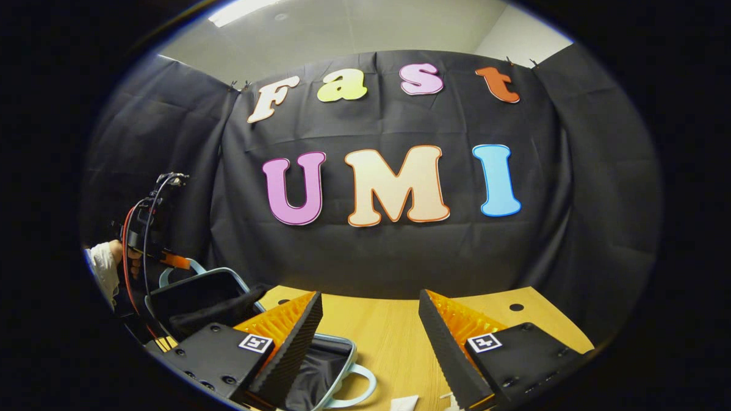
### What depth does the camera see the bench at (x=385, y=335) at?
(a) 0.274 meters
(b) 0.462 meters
b

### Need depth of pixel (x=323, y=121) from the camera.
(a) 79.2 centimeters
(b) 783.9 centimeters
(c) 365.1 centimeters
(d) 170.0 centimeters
a

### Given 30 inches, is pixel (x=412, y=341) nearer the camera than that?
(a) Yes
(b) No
a

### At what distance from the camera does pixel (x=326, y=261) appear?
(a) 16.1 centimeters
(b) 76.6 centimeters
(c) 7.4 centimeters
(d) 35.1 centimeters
b

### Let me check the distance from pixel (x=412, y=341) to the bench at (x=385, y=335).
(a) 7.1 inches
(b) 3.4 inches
b

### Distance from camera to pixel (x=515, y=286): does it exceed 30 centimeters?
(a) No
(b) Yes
b

